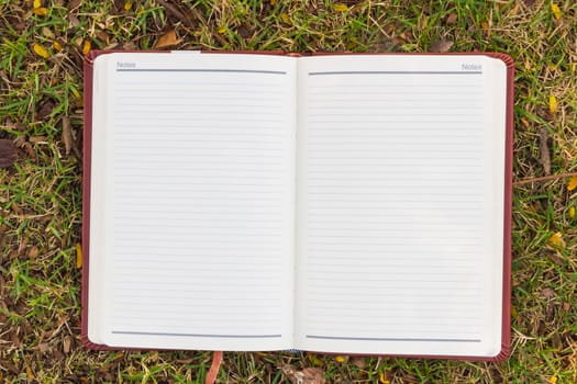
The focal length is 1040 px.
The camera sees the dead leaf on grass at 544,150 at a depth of 76.7 centimetres.
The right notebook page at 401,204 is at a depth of 73.2 centimetres.
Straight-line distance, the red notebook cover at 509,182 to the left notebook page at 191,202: 22.4 centimetres.
